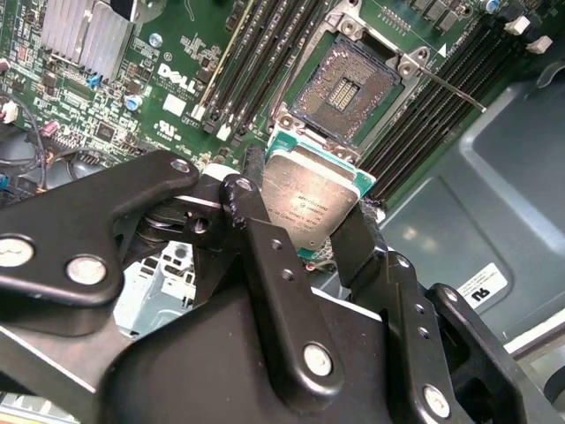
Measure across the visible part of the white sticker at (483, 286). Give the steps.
Actual span ≈ 1.4 cm
Edge pixels: (475, 276), (491, 296)
Span in the image = √((491 − 475)² + (296 − 276)²) = 26 px
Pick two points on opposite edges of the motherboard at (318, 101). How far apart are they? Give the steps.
Actual span ≈ 32.6 cm
Edge pixels: (21, 101), (491, 101)
Span in the image = 491 − 21 = 470 px
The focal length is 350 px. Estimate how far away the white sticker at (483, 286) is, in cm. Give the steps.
Depth = focal length × actual span / span in the image = 350 × 1.4 / 26 = 18.8 cm
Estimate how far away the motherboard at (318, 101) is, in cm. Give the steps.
Depth = focal length × actual span / span in the image = 350 × 32.6 / 470 = 24.3 cm
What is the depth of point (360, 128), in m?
0.248
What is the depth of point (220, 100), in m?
0.235
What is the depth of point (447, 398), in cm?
6.9
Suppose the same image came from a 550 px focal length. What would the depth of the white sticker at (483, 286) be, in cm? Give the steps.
Depth = focal length × actual span / span in the image = 550 × 1.4 / 26 = 29.6 cm
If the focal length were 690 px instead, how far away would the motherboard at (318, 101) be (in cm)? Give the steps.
Depth = focal length × actual span / span in the image = 690 × 32.6 / 470 = 47.9 cm
